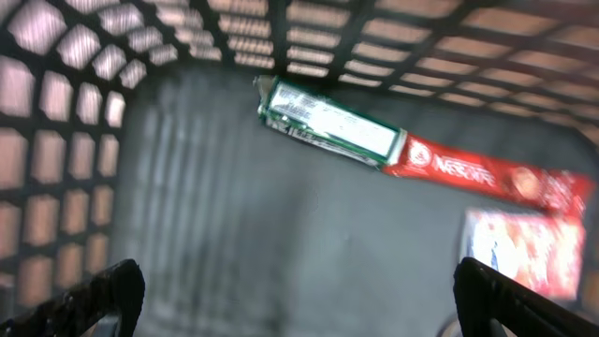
Question: Quick one: fingertip distance to the red-and-white packet seen at (554, 191) in cm? No need to be exact.
Answer: The gap from the gripper tips to the red-and-white packet seen at (554, 191) is around 24 centimetres.

